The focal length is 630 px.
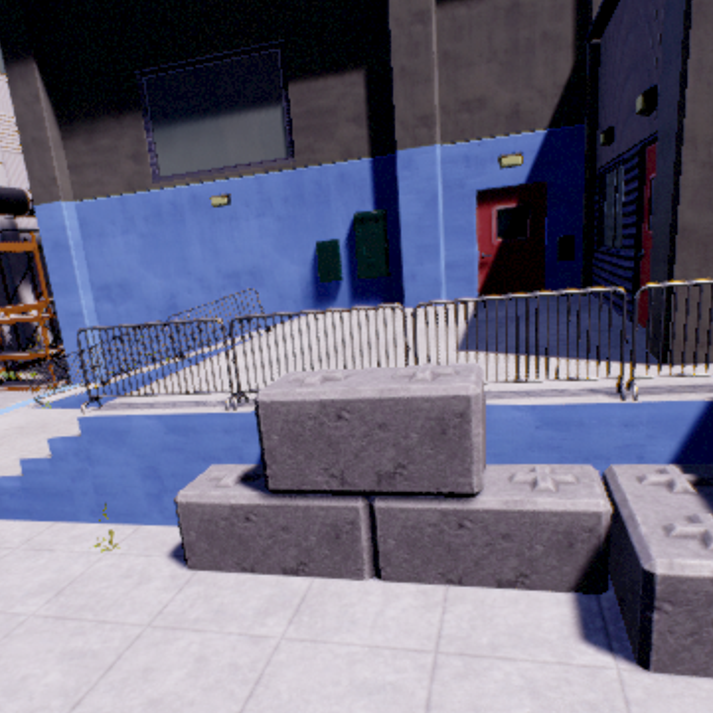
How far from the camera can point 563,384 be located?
6.85m

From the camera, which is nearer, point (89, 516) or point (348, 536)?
point (348, 536)

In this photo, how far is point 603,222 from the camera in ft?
46.4

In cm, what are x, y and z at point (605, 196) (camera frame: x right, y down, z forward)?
(501, -314, 1406)

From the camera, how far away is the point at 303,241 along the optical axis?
54.4 ft

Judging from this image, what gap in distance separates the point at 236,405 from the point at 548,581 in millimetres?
3598

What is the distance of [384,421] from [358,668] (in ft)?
6.59

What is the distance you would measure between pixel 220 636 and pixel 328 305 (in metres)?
12.3

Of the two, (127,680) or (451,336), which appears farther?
(451,336)

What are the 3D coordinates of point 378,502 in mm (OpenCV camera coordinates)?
(178, 1335, 5585)

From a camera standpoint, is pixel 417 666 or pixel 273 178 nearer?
pixel 417 666

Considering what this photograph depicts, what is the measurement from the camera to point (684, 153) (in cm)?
692

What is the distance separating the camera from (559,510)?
524cm

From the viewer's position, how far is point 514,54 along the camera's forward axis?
1468 cm

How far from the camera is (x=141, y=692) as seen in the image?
4276 mm

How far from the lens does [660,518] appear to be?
481cm

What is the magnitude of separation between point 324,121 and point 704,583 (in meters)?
14.1

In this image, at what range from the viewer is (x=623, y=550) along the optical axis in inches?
195

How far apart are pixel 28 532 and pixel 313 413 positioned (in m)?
4.45

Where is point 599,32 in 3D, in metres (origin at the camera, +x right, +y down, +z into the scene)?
(4.56, -6.07, 13.63)

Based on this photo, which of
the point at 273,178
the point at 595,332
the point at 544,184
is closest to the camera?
the point at 595,332

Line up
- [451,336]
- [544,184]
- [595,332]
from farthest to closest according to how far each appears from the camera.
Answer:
[544,184]
[451,336]
[595,332]

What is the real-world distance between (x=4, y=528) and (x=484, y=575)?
6009 millimetres
